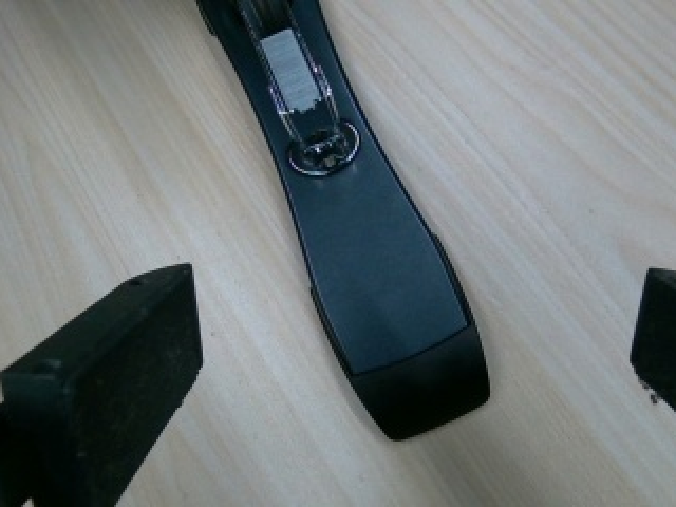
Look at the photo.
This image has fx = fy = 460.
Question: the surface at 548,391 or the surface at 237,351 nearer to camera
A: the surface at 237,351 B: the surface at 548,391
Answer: B

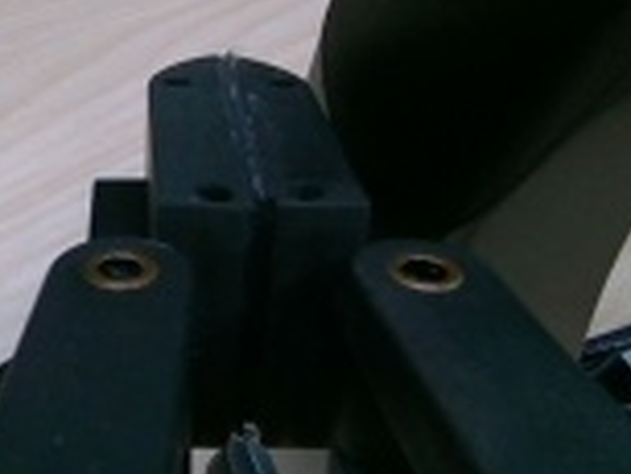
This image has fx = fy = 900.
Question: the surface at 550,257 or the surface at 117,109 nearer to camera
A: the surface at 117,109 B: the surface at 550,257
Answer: B

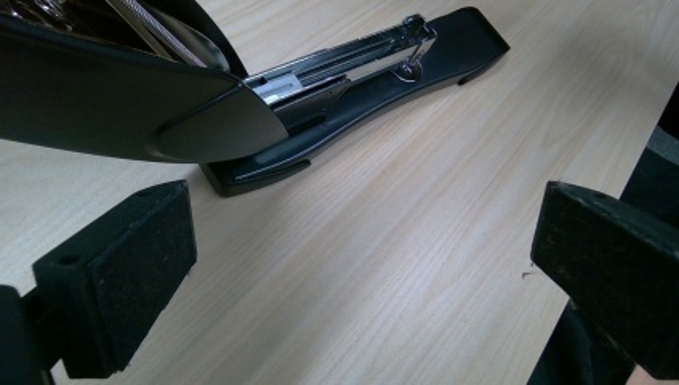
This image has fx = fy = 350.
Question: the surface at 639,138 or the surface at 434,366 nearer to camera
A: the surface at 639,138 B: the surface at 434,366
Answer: B

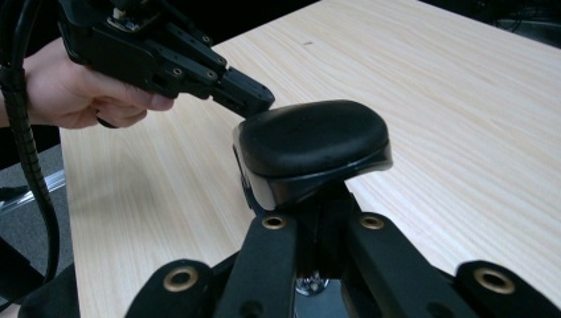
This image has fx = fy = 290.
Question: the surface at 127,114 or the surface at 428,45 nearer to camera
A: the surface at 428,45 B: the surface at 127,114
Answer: B

